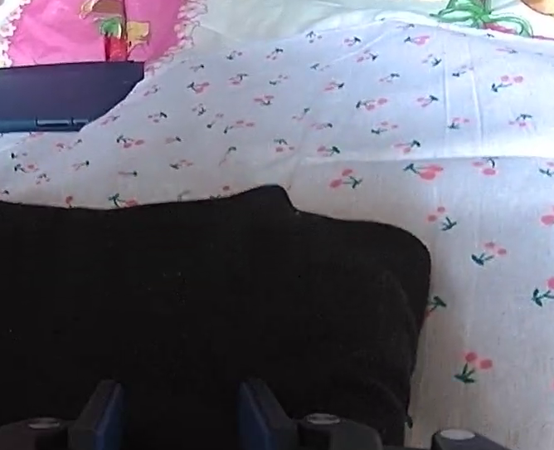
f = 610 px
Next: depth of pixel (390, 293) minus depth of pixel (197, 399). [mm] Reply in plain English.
Just about 42 mm.
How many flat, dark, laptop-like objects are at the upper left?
Just one.
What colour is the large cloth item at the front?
The large cloth item at the front is black.
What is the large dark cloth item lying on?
It is lying on a white sheet with a cherry print.
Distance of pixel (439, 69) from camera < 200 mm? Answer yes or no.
No
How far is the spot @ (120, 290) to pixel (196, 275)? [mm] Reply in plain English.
Approximately 22 mm.
